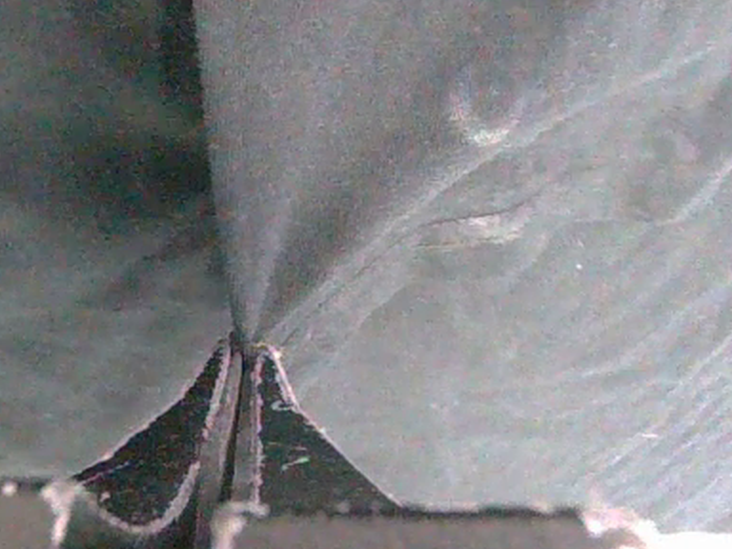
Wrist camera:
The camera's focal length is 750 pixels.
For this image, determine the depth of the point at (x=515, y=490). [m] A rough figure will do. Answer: The camera is 0.35 m from the point at (x=515, y=490).
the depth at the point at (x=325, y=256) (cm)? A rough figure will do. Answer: Roughly 18 cm from the viewpoint.
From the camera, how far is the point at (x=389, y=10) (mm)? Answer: Maybe 152 mm.
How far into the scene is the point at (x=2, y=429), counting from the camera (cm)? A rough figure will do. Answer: Somewhere near 18 cm.
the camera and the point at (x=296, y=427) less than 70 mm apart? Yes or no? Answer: no
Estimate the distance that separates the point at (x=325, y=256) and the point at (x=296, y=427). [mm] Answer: Estimated: 84 mm.
